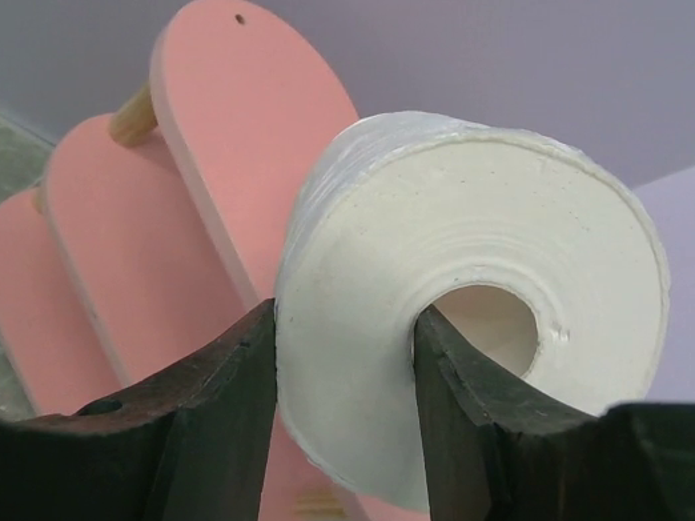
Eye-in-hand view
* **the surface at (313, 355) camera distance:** 13.6 centimeters.
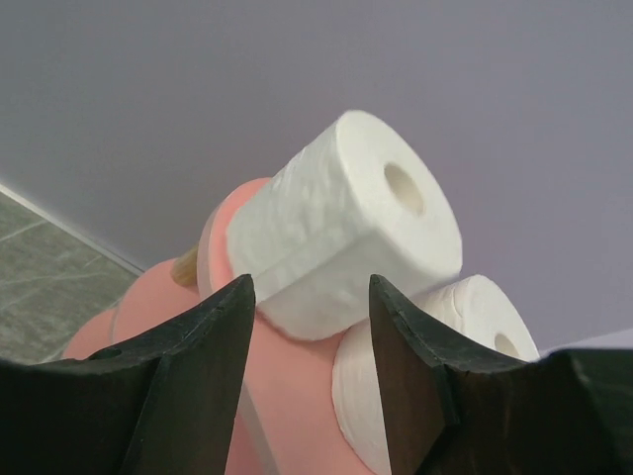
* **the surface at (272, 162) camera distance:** 40.1 centimeters.
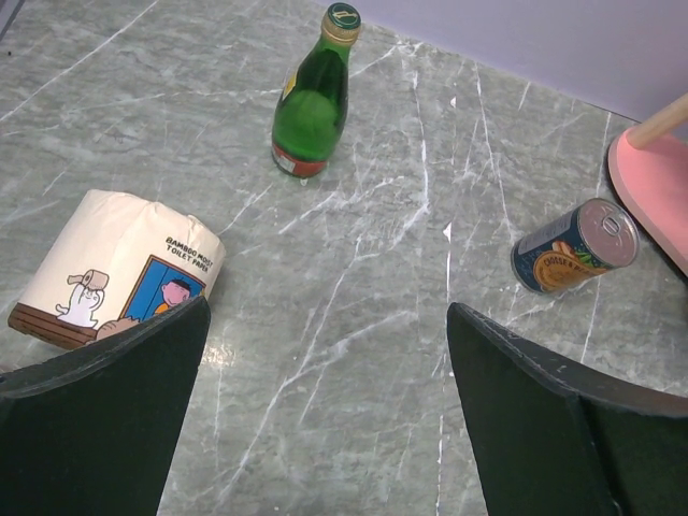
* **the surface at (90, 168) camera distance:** 39.9 centimeters.
